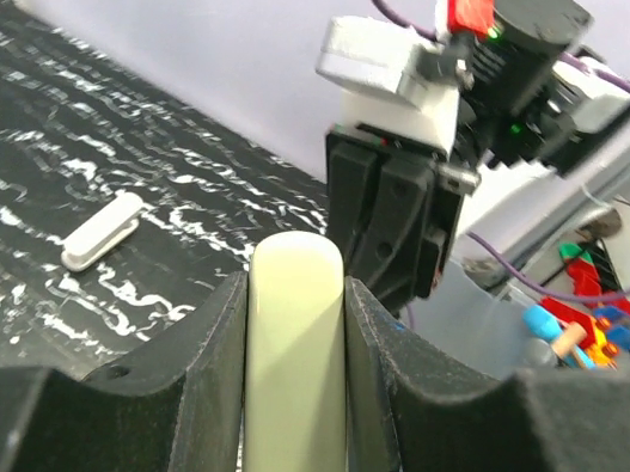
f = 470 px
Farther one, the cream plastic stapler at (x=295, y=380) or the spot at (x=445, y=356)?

The cream plastic stapler at (x=295, y=380).

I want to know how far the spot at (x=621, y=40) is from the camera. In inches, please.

~24.6 inches.

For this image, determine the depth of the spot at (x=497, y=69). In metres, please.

~0.241 metres.

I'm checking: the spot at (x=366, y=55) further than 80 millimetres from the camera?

Yes.

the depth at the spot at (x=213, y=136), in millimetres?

~792 millimetres.

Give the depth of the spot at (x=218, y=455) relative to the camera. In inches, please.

~3.2 inches.

